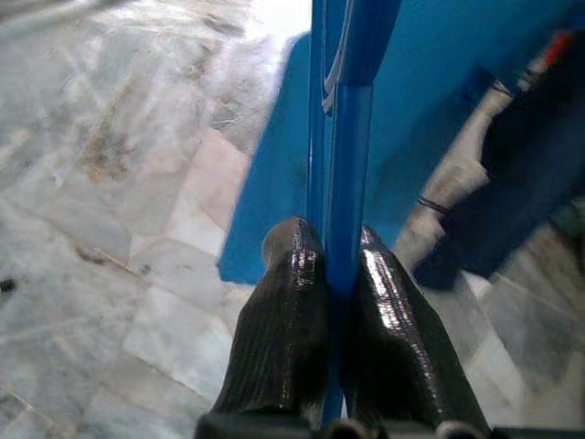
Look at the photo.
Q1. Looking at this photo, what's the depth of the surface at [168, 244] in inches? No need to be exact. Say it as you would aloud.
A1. thirty-seven inches

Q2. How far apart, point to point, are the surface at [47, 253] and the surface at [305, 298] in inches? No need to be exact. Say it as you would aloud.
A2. forty inches

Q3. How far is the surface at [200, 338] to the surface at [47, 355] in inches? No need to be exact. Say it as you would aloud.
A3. thirteen inches

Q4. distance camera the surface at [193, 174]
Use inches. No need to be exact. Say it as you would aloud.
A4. forty-one inches

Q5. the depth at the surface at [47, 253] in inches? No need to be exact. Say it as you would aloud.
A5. thirty-five inches

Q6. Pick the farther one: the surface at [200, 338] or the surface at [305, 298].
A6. the surface at [200, 338]

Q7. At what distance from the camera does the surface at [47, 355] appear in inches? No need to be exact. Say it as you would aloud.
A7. thirty-one inches

